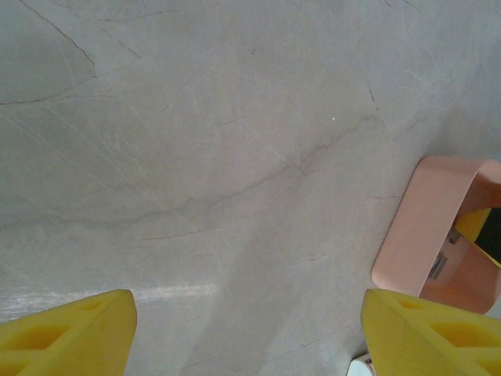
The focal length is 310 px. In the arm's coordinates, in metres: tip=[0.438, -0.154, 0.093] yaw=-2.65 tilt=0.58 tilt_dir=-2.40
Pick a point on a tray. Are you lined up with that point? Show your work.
Tray: pixel (427, 227)
Spot straight below the gripper: (168, 223)
Offset right in the picture: about 0.189 m
Offset up in the picture: about -0.040 m
Picture right, in the arm's axes = (cos(yaw), sin(yaw)) = (cos(-2.65), sin(-2.65)) = (-0.882, -0.472)
Picture up, in the arm's axes = (-sin(yaw), cos(yaw)) = (0.472, -0.882)
Move = offset right * picture right + offset up * picture up = 0.189 * (-0.882, -0.472) + (-0.040) * (0.472, -0.882) = (-0.186, -0.054) m
New position = tip + move = (0.438, -0.154) + (-0.186, -0.054) = (0.252, -0.208) m
Distance to move = sqrt((-0.186)^2 + (-0.054)^2) = 0.194 m
Lined up (within 0.02 m)? 0.194 >= 0.02, so no
